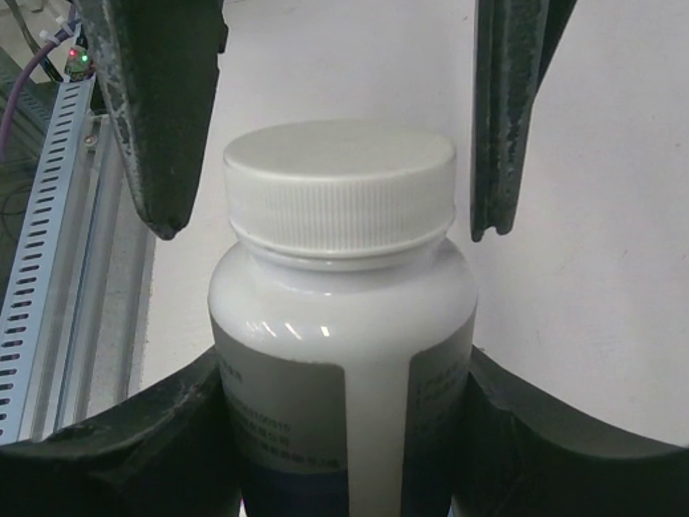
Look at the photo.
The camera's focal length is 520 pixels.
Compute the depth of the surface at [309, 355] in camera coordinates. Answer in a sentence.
That's 8.4 cm.
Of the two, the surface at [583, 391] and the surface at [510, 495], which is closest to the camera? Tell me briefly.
The surface at [510, 495], I think.
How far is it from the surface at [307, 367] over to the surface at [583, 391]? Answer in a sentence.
They're about 26.9 cm apart.
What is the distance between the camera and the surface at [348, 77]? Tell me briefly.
Around 45.4 cm.
